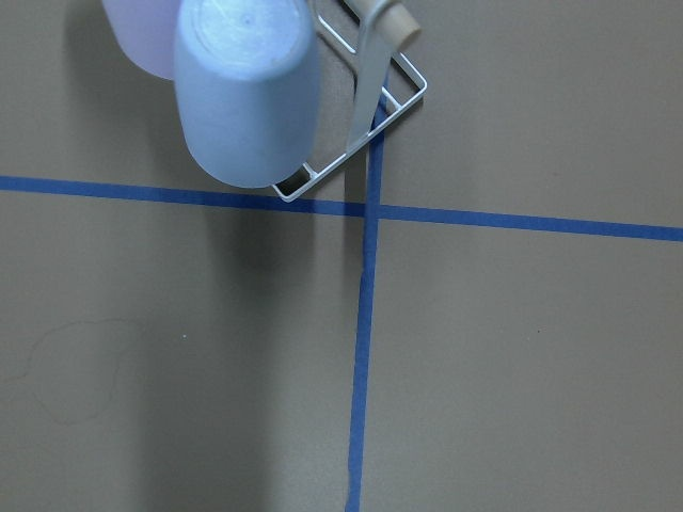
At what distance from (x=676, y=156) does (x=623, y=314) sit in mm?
128

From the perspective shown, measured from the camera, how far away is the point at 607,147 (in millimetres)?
371

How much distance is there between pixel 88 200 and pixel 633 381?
41.5 cm

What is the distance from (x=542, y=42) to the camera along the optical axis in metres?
0.37

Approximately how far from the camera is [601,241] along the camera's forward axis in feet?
1.20

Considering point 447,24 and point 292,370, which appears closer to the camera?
point 292,370

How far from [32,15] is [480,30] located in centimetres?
33.3

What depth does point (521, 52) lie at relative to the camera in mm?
373

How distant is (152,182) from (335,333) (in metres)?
0.17

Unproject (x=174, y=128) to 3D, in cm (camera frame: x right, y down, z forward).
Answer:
(-12.1, -9.1, 35.7)

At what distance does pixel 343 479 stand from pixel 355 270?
147 mm

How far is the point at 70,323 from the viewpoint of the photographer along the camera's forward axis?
1.126ft

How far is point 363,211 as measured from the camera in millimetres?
359

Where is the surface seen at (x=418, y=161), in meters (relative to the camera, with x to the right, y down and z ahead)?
(0.057, -0.068, 0.363)

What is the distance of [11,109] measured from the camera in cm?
35.3

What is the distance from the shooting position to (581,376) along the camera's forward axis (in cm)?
35.7

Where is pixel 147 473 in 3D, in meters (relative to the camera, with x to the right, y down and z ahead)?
(-0.134, 0.151, 0.338)

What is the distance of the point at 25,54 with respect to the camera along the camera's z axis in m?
0.36

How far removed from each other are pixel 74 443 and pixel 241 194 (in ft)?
0.68

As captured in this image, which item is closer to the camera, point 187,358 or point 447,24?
point 187,358
